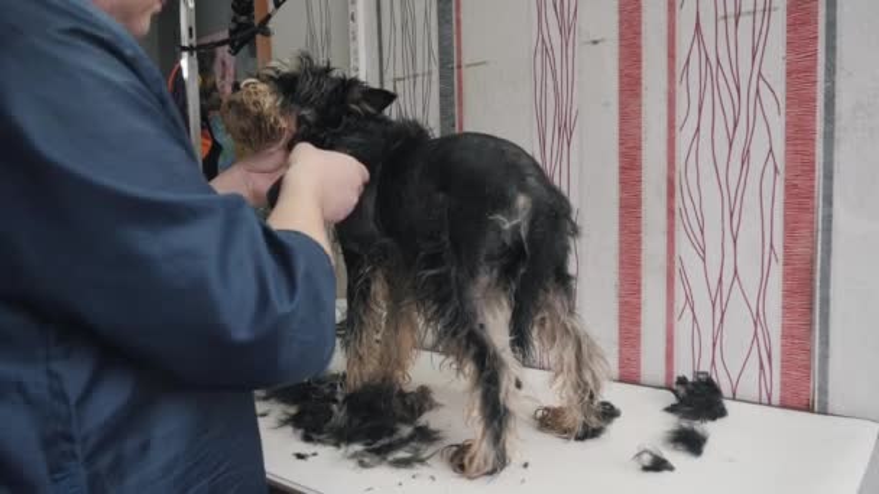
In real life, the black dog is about 52 cm long.
